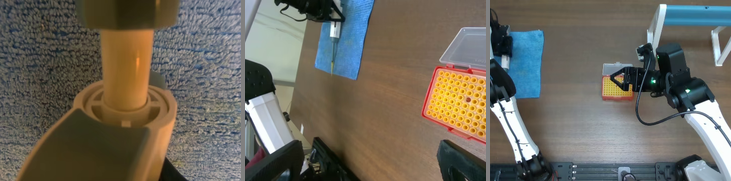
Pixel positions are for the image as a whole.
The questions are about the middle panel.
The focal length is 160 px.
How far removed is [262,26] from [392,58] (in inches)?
60.79

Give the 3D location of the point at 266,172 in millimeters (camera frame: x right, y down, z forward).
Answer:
(-40, 33, 66)

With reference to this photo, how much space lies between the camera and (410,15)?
369 mm

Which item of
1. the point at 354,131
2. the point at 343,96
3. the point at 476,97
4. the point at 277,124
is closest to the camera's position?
the point at 476,97

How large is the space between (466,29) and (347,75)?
0.345 meters

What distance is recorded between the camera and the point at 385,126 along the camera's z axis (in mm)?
391

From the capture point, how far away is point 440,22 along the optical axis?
1.037ft

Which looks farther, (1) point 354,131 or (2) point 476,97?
(1) point 354,131

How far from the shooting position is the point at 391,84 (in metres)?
0.389

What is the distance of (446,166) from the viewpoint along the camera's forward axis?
0.085m

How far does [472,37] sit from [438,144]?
19.2 centimetres

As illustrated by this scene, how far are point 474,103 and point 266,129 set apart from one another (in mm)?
393

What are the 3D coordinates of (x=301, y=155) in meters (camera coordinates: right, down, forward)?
(-0.037, 0.038, 0.097)

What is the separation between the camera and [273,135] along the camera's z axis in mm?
367

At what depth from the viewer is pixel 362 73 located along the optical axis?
18.67 inches

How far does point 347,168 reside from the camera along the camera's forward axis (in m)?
0.479

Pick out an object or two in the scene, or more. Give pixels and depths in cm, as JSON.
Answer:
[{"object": "pipette", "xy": [334, 30], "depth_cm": 57.1}, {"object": "cloth", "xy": [351, 30], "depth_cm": 53.4}]

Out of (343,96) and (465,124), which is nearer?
(465,124)
